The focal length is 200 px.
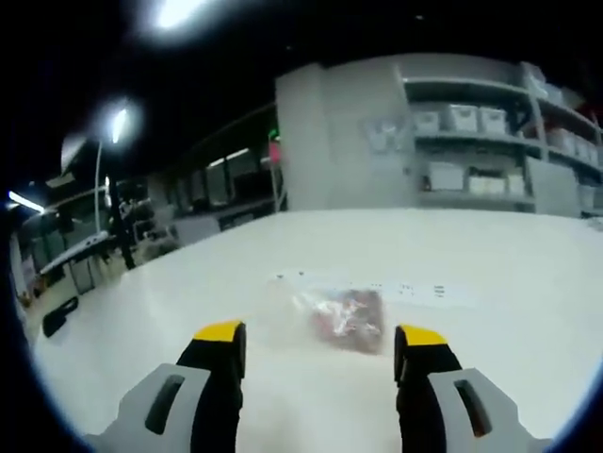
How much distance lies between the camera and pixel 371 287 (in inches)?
9.95

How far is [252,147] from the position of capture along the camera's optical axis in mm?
3266

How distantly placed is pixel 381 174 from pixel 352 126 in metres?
0.802

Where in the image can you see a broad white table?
(490, 265)

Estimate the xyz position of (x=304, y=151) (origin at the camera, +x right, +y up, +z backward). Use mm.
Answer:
(-121, 1174, -2665)

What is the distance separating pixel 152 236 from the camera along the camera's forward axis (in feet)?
8.226

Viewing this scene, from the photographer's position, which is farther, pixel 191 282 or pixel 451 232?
pixel 451 232

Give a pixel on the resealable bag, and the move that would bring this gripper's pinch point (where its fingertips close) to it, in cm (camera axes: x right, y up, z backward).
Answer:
(341, 313), offset (1.7, -2.4, -6.0)

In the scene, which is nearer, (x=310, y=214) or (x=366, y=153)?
(x=310, y=214)

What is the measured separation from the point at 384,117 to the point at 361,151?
2.069 feet

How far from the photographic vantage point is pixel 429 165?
6.388 feet

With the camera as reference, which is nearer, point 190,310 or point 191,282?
point 190,310

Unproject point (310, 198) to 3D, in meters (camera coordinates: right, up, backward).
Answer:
(-0.040, 0.510, -2.838)

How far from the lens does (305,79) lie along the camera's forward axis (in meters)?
2.361

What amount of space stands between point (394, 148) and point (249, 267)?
2686 mm

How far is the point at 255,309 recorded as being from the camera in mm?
236

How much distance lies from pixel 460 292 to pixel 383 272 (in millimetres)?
123

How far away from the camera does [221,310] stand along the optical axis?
234 millimetres

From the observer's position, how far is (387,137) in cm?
240.1
